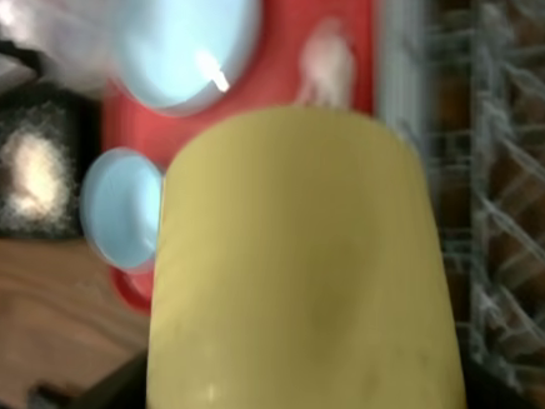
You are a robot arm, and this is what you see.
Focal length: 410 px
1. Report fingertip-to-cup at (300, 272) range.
Roughly 35 millimetres.
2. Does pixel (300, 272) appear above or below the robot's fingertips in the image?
Above.
